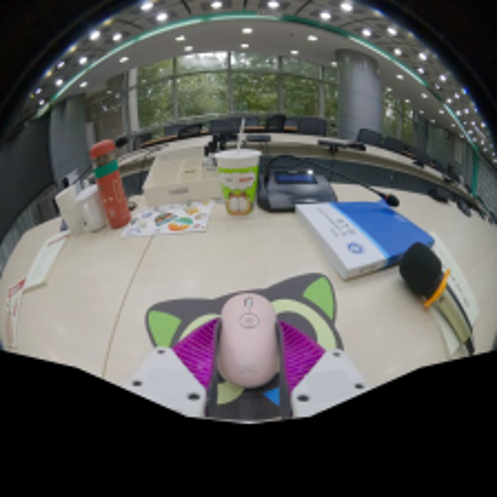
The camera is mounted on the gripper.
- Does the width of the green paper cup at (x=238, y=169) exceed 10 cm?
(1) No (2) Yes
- (1)
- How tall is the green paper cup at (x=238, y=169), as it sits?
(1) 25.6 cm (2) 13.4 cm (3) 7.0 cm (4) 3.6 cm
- (2)
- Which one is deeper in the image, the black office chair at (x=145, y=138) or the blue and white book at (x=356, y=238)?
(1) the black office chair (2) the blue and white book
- (1)
